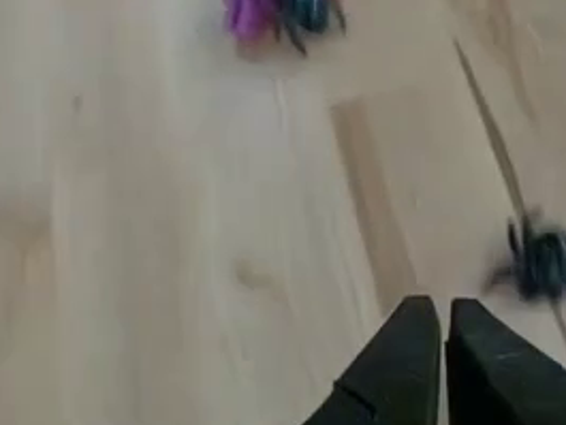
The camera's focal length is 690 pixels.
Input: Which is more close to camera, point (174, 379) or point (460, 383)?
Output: It looks like point (460, 383) is nearer.
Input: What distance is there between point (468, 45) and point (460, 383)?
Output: The distance is about 151 millimetres.
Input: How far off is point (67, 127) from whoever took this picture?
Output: Looks like 230 millimetres.
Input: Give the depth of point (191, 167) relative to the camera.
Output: It's roughly 215 millimetres from the lens.
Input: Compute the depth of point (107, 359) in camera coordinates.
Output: That's 194 millimetres.
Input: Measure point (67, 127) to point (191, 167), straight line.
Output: They're about 45 millimetres apart.
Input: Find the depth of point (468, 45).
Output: It's 214 millimetres away.
